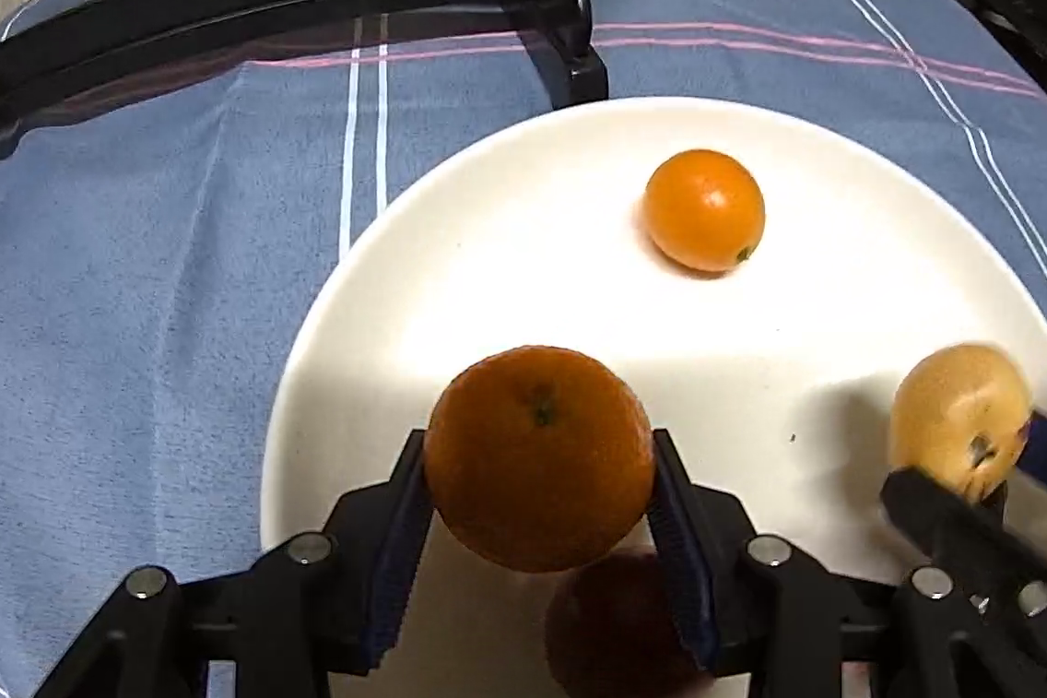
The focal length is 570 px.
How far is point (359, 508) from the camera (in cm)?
9.0
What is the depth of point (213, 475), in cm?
12.9
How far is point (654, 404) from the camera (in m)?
0.155
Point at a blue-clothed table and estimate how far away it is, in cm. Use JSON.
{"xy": [74, 285], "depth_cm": 15.3}
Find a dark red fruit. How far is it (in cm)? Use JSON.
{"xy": [619, 643], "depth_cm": 9.0}
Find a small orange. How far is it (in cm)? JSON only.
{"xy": [704, 211], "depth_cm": 15.6}
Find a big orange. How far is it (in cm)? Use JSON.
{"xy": [538, 455], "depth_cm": 9.4}
